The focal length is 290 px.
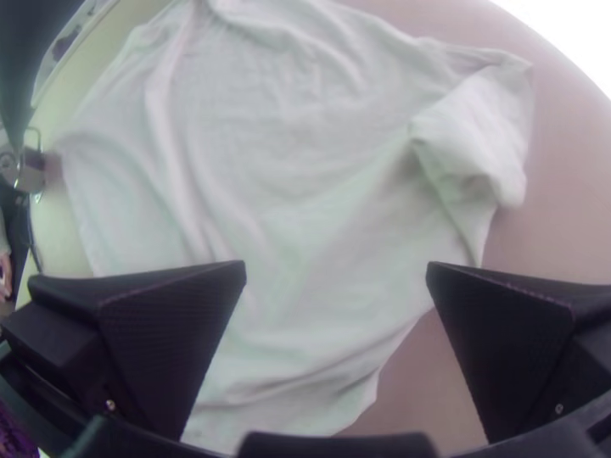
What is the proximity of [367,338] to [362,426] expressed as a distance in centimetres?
8.7

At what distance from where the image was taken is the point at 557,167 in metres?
0.18

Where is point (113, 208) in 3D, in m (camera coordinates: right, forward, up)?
(-0.236, 0.299, 0.017)

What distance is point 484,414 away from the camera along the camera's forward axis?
0.06 meters

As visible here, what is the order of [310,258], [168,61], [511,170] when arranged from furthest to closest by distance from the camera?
[168,61] → [310,258] → [511,170]

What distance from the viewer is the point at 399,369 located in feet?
0.68

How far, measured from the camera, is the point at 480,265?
0.639 ft

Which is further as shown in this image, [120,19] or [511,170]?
[120,19]

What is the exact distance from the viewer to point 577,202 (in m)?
0.17

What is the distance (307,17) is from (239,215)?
0.23 metres

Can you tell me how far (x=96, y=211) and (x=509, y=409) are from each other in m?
0.42

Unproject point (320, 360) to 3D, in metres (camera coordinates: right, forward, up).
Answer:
(0.010, 0.222, -0.109)

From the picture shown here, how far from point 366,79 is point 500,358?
24.5 cm

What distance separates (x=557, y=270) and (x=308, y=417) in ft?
0.82

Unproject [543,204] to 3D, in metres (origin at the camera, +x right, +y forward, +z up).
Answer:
(0.198, 0.184, 0.014)

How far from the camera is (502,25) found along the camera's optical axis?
201 millimetres

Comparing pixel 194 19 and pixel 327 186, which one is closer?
pixel 327 186

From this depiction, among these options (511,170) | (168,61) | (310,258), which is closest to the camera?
(511,170)

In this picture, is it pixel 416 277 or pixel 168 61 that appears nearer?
pixel 416 277

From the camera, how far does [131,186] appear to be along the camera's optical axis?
293mm

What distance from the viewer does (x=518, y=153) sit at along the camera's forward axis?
0.19 meters

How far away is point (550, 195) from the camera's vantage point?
183 mm
